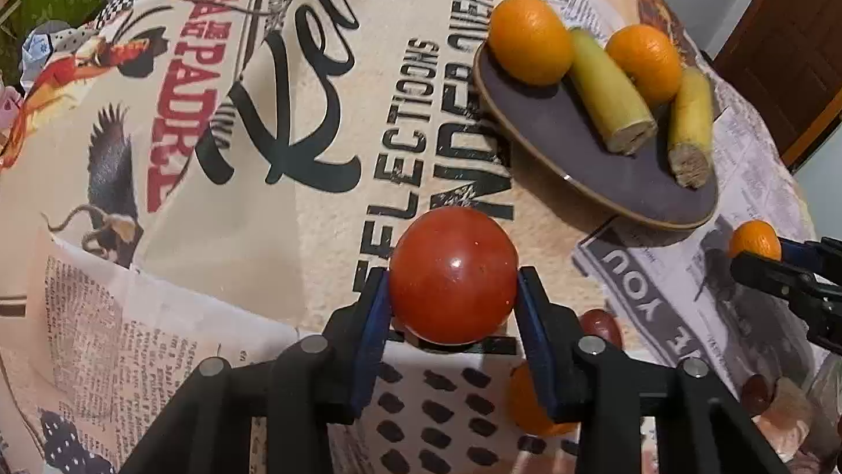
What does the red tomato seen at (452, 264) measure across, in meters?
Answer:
About 0.041 metres
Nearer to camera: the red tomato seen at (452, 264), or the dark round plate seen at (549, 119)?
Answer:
The red tomato
